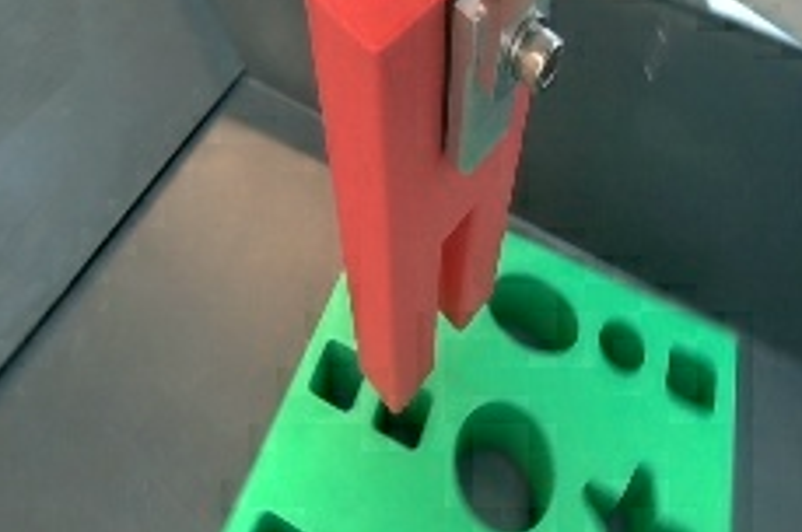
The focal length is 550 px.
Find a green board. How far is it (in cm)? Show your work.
Position in the image: (565, 467)
Edges: (267, 441), (733, 441)
Size in pixels = 733 - 267 = 466 px
Real size: about 24.9 cm
Distance from the camera = focal length * real size / size in pixels = 550 * 24.9 / 466 = 29.4 cm
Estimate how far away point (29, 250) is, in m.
0.367
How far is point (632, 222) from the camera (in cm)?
38.6
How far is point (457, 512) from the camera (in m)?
0.272
